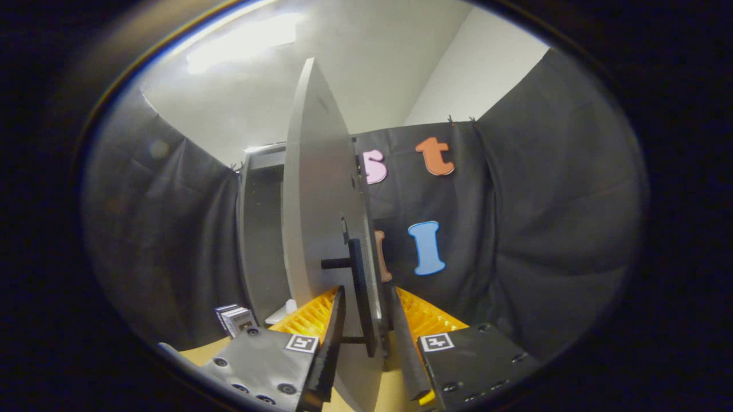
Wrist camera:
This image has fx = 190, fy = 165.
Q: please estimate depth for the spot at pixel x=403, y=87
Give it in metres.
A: 1.414 metres or so.
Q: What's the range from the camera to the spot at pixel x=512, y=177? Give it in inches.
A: Close to 24.8 inches.
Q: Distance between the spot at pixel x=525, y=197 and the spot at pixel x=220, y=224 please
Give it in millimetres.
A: They're about 1525 millimetres apart.
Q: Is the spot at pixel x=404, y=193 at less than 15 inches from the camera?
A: No
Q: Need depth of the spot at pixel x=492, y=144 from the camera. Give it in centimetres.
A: It's 72.0 centimetres away.
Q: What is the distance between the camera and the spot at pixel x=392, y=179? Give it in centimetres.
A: I'd estimate 95.9 centimetres.
